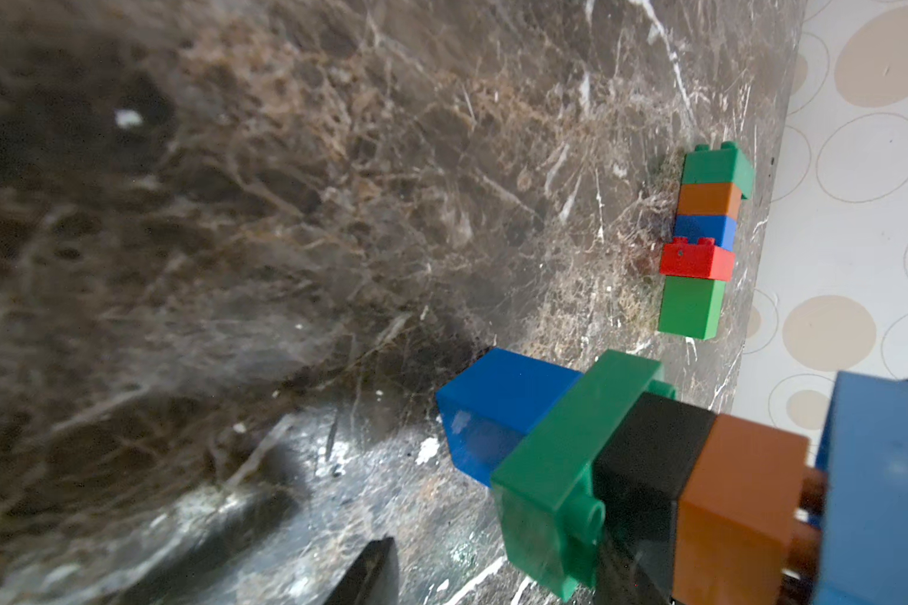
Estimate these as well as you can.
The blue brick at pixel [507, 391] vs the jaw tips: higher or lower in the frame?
In the frame, the blue brick at pixel [507, 391] appears higher than the jaw tips.
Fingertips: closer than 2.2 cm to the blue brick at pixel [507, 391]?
No
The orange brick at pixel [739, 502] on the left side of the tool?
No
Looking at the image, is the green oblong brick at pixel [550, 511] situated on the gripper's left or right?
The answer is right.
